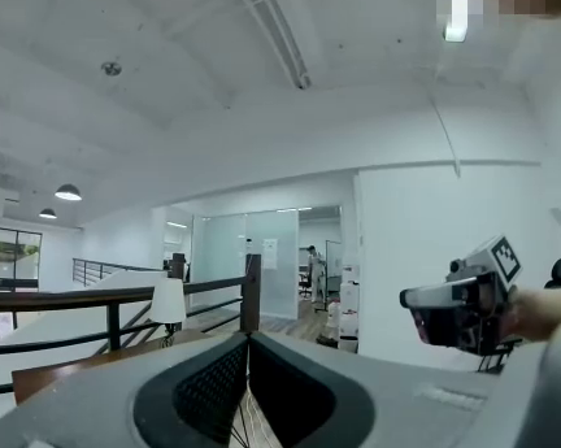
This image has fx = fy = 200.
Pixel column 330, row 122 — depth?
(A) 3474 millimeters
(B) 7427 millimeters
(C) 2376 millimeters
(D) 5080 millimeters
C
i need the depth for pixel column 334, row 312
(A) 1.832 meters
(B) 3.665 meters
B
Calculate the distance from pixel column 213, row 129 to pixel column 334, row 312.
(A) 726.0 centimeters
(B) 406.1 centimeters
B
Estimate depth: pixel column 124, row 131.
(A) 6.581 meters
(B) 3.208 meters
B
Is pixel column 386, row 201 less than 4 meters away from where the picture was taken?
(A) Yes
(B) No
A
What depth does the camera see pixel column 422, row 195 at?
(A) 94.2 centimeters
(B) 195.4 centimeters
B
